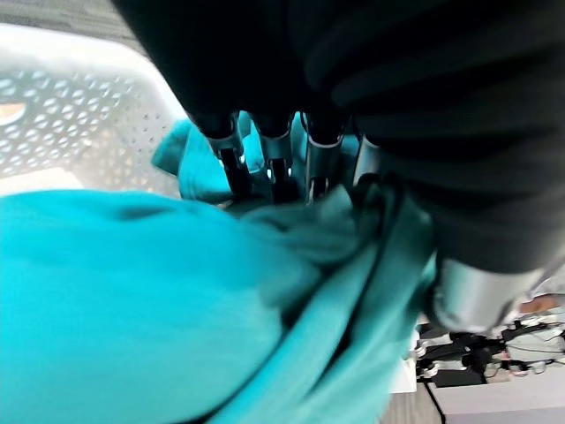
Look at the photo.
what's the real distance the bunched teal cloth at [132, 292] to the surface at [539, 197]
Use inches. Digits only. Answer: 4.2
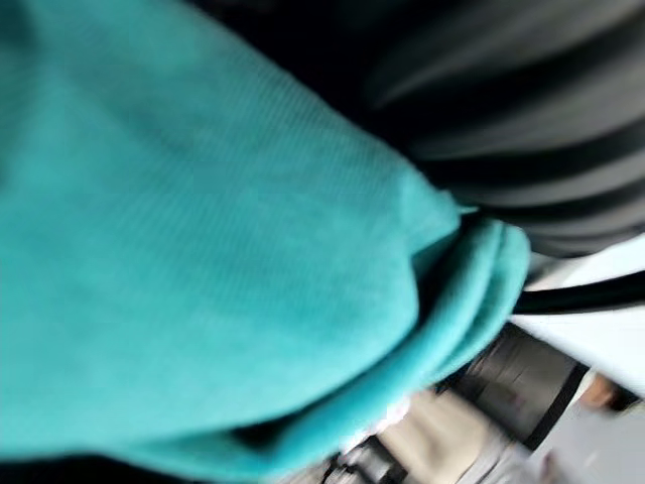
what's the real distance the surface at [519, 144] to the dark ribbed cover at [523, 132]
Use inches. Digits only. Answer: 0.1
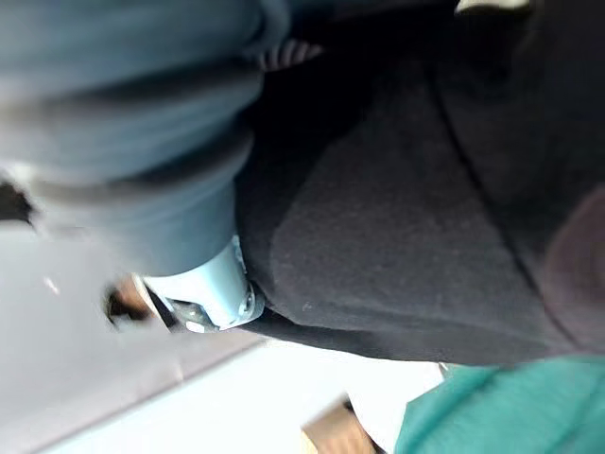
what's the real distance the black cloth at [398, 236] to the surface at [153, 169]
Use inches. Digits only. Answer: 3.0
